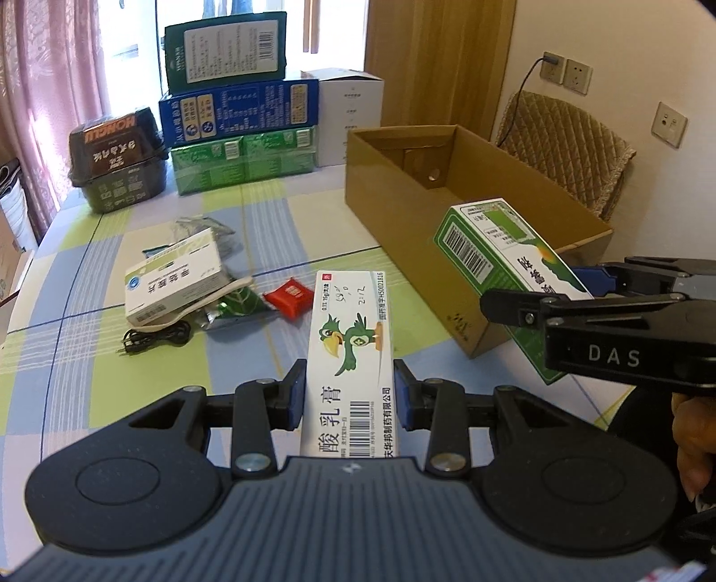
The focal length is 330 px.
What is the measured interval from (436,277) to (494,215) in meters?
0.152

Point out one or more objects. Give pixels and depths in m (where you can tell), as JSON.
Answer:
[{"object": "red sachet", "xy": [289, 298], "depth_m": 0.344}, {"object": "black cable", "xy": [155, 338]}, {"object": "spray box", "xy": [497, 251], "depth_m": 0.172}, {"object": "green bird", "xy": [351, 340], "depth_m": 0.145}, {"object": "green packet", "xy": [237, 305], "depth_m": 0.328}, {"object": "white medicine box", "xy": [172, 280], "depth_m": 0.301}]

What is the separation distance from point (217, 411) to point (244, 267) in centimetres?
33.7

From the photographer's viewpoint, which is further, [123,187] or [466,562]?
[123,187]

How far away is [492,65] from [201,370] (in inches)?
40.96

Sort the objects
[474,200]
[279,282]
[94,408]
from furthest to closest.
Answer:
[474,200] → [279,282] → [94,408]

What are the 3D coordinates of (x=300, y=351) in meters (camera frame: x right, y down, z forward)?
(-0.050, 0.065, 0.323)

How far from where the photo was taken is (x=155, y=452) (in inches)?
2.20

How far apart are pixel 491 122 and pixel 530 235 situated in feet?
3.103

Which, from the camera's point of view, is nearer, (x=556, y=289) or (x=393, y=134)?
(x=556, y=289)

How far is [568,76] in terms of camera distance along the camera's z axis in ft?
2.017

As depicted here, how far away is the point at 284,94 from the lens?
0.481m

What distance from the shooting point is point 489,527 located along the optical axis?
0.041 metres

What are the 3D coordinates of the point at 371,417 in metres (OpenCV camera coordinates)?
(0.008, 0.051, 0.122)

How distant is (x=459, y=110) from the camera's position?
0.848m

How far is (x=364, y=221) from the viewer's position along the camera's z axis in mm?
475

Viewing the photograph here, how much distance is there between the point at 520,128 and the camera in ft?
2.555

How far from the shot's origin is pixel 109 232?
0.448 m
